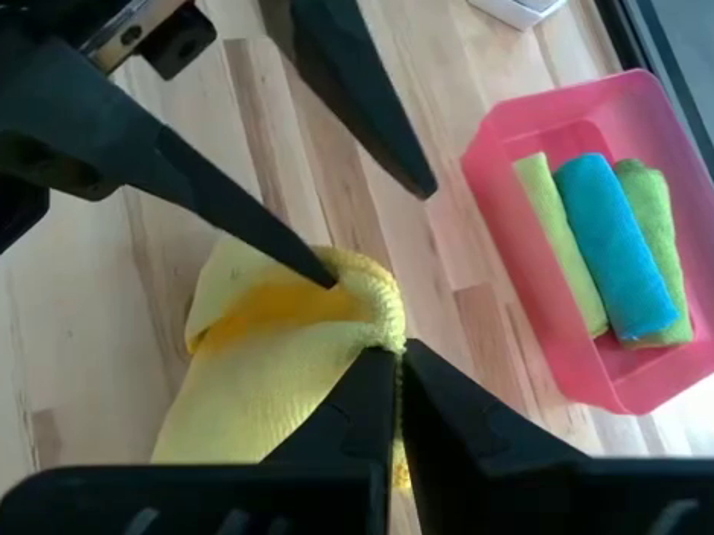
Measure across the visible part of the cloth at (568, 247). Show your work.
Physical size ≈ 15.8 cm
Opposite edges: (527, 157), (606, 329)
Apparent size = √((606 - 527)² + (329 - 157)²) = 189 px
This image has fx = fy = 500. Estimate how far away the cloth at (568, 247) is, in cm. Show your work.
Distance = focal length × physical size / apparent size = 500 × 15.8 / 189 = 41.8 cm
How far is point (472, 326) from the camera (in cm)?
40.4
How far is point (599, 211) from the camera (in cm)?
39.5
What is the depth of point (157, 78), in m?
0.385
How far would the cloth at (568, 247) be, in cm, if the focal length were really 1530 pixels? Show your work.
Distance = focal length × physical size / apparent size = 1530 × 15.8 / 189 = 127.9 cm
